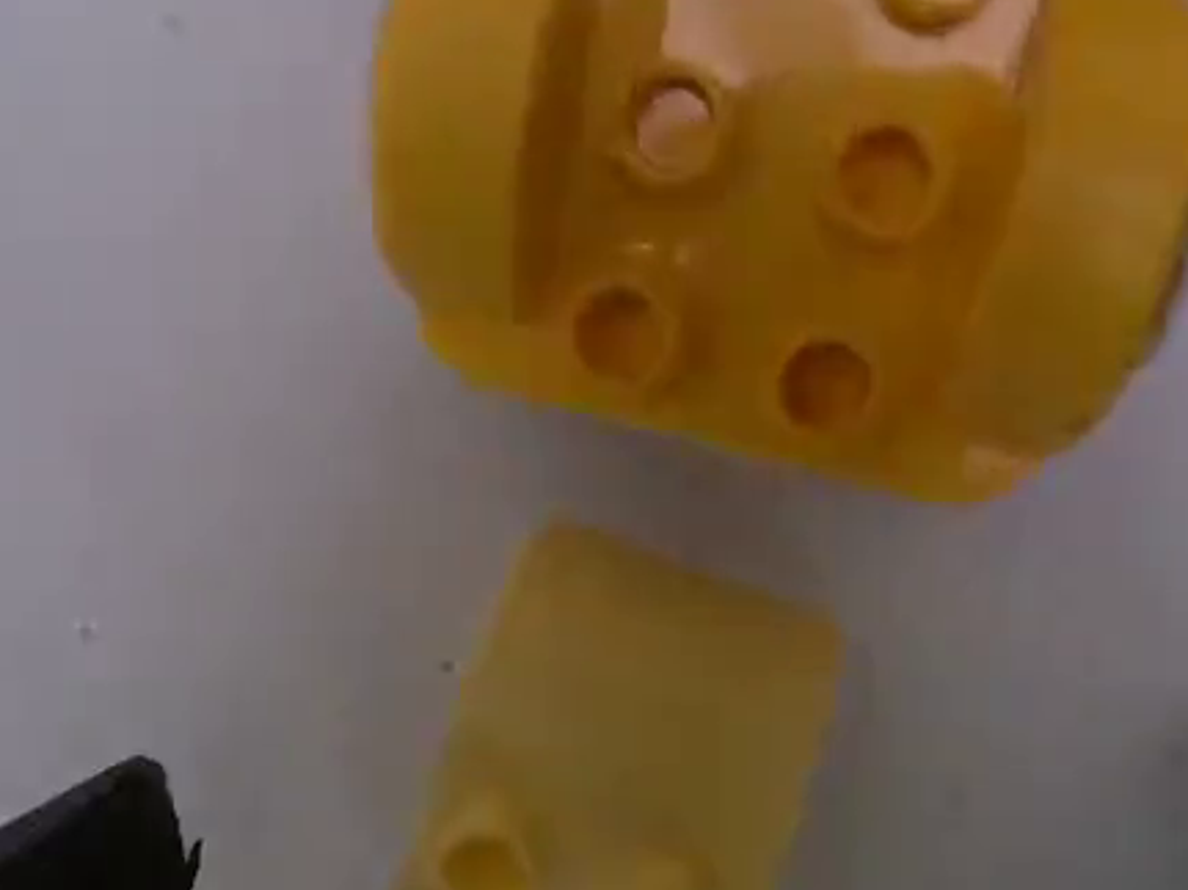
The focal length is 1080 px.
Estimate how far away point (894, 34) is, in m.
0.078
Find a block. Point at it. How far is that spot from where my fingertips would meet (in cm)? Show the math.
Where the fingertips would meet: pixel (709, 814), depth ~ 9.5 cm
Block: pixel (646, 704), depth ~ 10.0 cm
Ahead = object depth - fingertip depth = 10.0 - 9.5 = 0.5 cm
Right of the fingertips ~ -0.6 cm
Down from the fingertips ~ -0.8 cm
Distance = sqrt(ahead**2 + right**2 + down**2) = sqrt(0.5**2 + (-0.6)**2 + (-0.8)**2) = 1.1 cm
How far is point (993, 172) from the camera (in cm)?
7.6
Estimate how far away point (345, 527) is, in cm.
11.2
